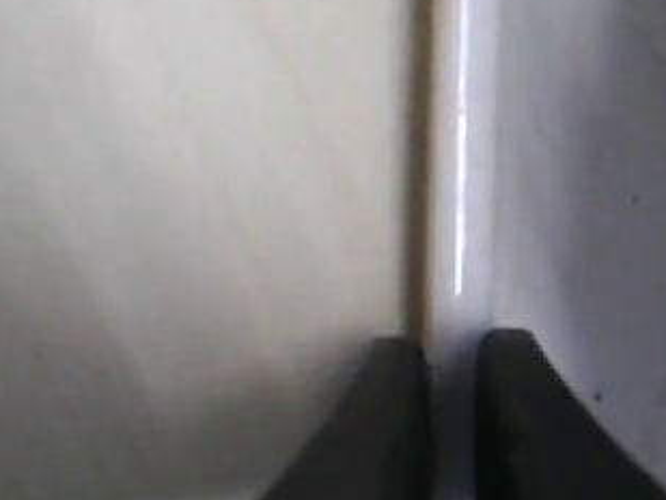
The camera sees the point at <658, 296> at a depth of 147 millimeters.
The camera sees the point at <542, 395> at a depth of 99 millimeters.
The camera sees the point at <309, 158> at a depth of 122 millimeters.
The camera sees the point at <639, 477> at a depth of 84 millimeters.
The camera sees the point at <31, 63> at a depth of 109 millimeters.
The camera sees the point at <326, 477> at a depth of 87 millimeters.
